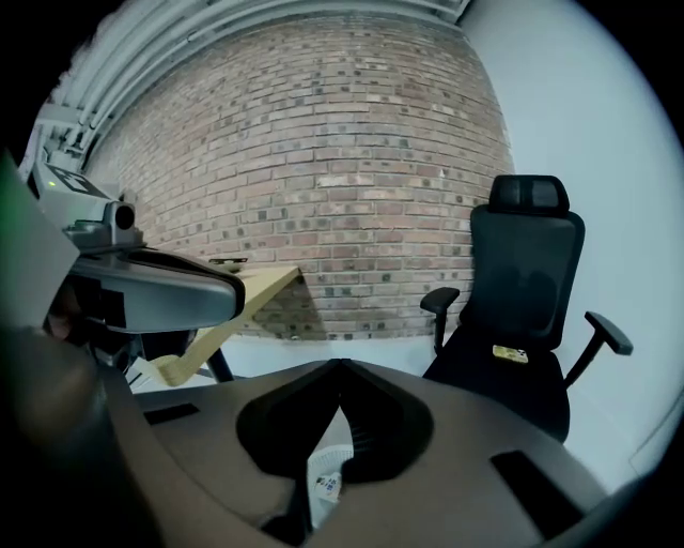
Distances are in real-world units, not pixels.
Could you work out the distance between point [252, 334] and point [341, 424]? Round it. 0.67 metres
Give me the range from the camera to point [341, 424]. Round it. 0.66 metres
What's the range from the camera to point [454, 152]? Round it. 0.54 metres
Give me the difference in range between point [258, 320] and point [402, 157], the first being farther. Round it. 0.21 metres
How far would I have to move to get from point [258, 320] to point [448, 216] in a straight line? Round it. 1.06 metres
